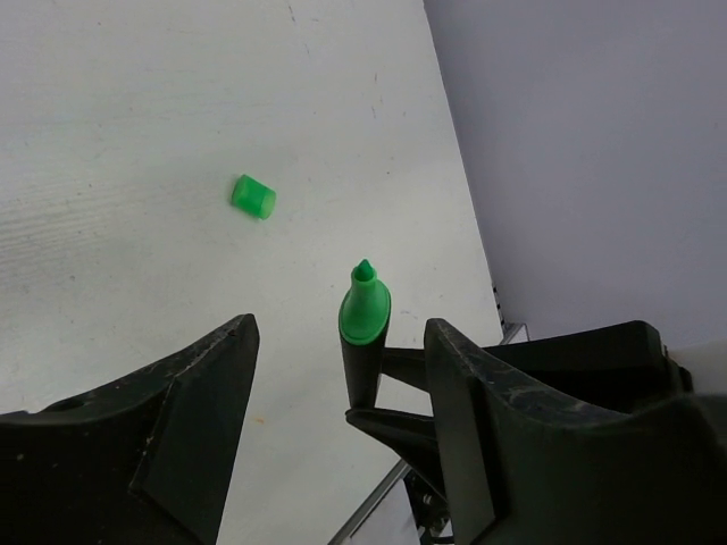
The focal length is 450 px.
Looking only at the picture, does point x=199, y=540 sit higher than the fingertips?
No.
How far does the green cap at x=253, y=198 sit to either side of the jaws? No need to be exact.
76 mm left.
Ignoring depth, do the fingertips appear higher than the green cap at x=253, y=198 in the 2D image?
No.
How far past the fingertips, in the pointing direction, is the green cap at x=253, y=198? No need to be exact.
190 mm.
